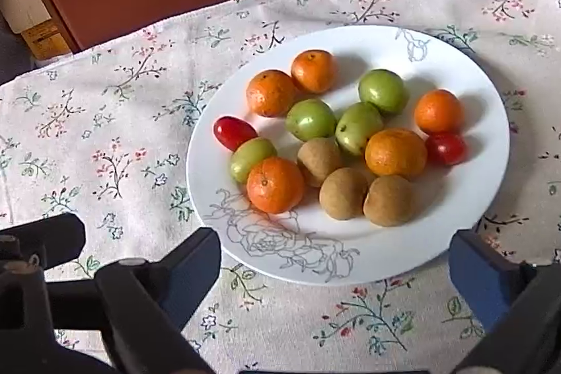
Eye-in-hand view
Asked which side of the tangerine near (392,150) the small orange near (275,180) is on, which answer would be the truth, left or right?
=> left
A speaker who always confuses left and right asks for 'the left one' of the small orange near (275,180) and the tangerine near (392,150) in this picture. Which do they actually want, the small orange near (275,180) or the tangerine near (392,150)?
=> the tangerine
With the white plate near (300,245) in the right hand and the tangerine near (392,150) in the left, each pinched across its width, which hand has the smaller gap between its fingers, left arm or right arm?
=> left arm
